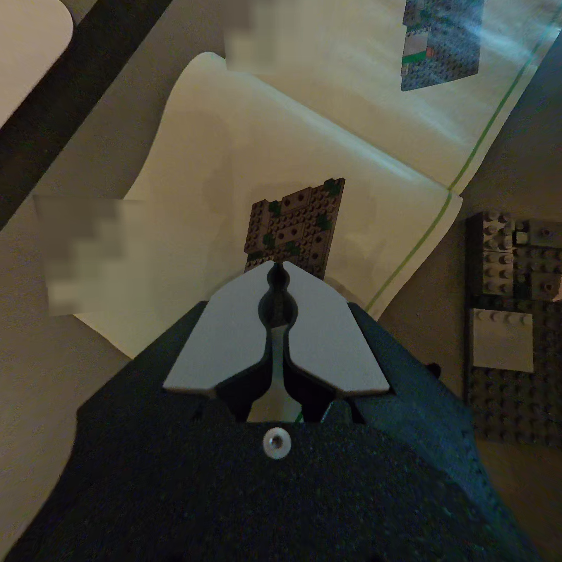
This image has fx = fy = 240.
Query: please estimate depth for the studded plate at (293, 225)
Result: The depth is 134 millimeters.
Query: Of the two, the point at (454, 35) and the open instruction booklet at (273, 137), which is closest to the camera?
Result: That would be the open instruction booklet at (273, 137).
Query: Could you check if the point at (395, 391) is closer to the camera than 30 millimeters?
Result: no
Query: Checking: how far is the point at (531, 342) from my camera right now?
Result: Depth: 133 millimeters.
Query: I need to know: is the point at (481, 234) over 60 millimeters from the camera?
Result: yes
